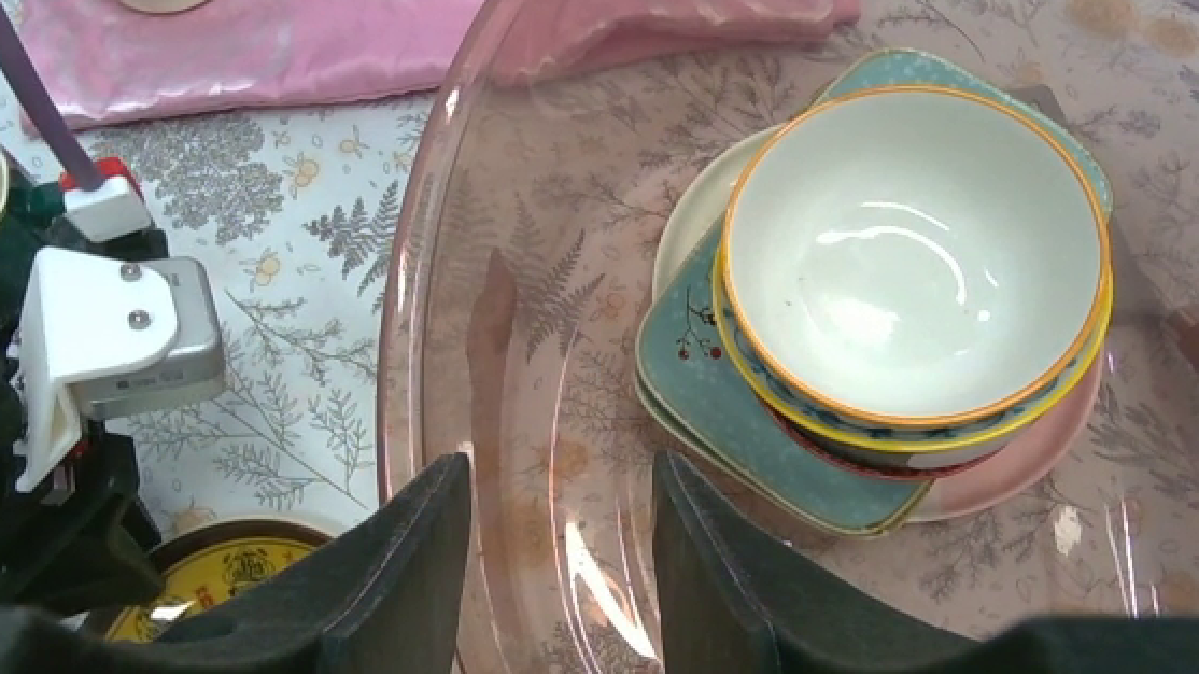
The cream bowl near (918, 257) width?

About 11.2 cm, judging by the image.

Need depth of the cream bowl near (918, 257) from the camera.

Depth: 26.8 cm.

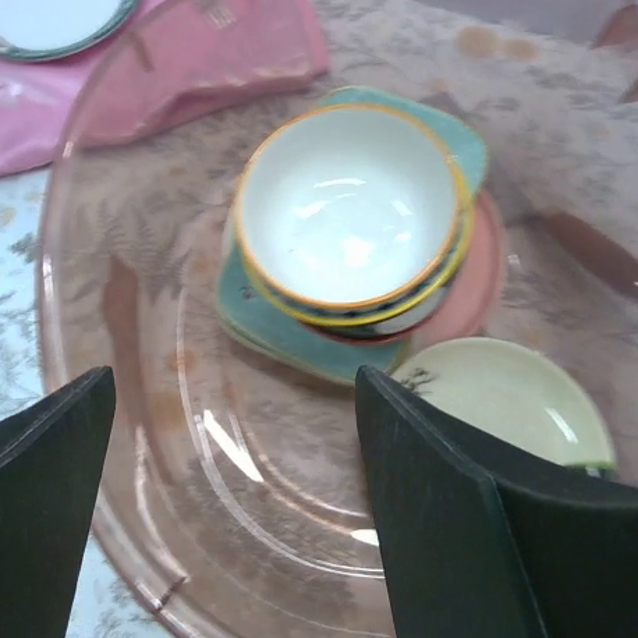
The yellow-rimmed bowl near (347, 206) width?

About 11.2 cm, judging by the image.

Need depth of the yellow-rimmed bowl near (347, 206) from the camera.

Depth: 28.9 cm.

